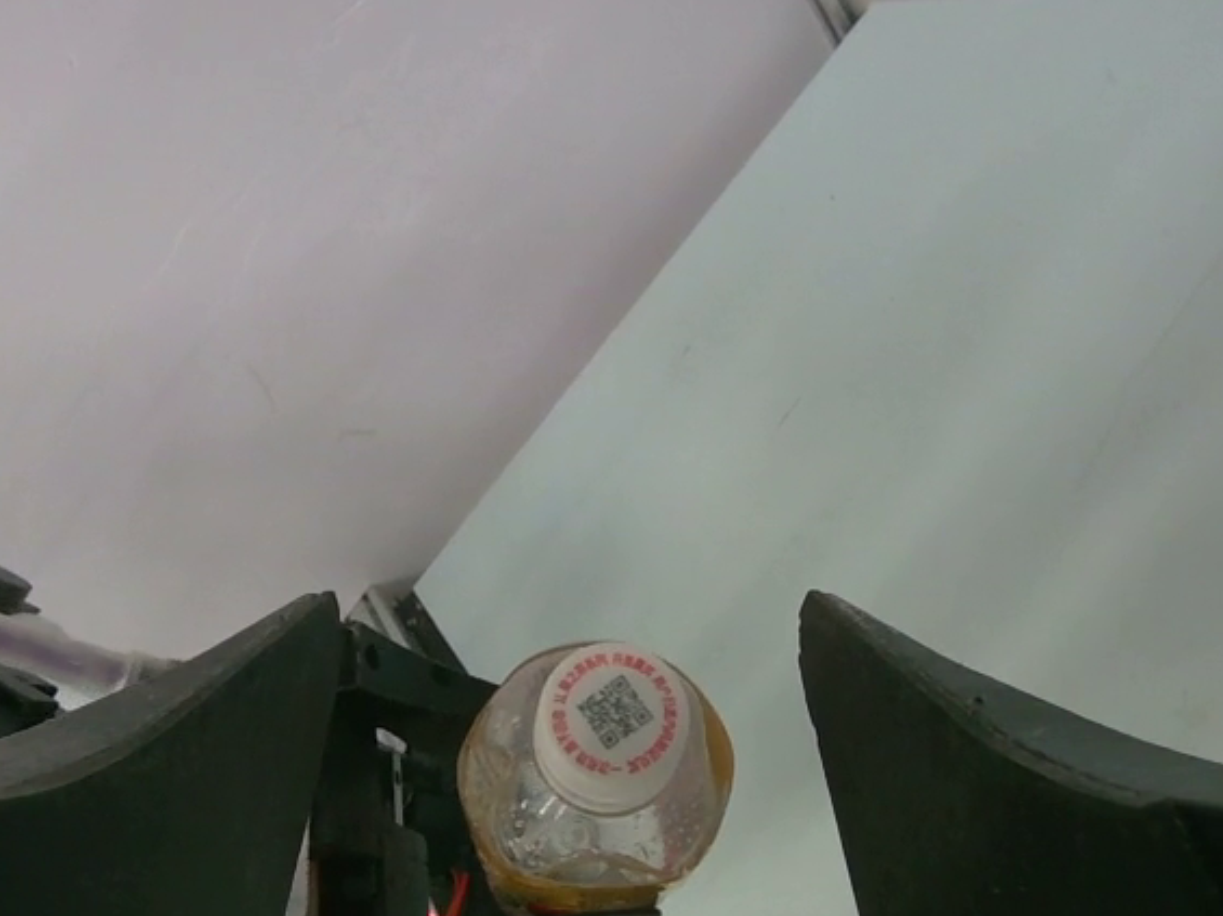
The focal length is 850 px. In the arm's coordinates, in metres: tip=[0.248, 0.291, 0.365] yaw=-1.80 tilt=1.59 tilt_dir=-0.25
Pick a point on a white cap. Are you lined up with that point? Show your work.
White cap: at (611, 733)
Spot straight below the gripper: (662, 677)
Offset right in the image ≈ -0.011 m
Offset up in the image ≈ -0.010 m
Image right, in the arm's axes = (cos(yaw), sin(yaw)) = (cos(-1.80), sin(-1.80)) = (-0.227, -0.974)
Image up, in the arm's axes = (-sin(yaw), cos(yaw)) = (0.974, -0.227)
Move = offset right · image right + offset up · image up = -0.011 · (-0.227, -0.974) + (-0.010) · (0.974, -0.227) = (-0.007, 0.013) m
Target = tip + move = (0.248, 0.291) + (-0.007, 0.013) = (0.241, 0.304) m
Length of the move = √((-0.007)² + 0.013²) = 0.015 m
Lined up (within 0.02 m)? 0.015 < 0.02, so yes
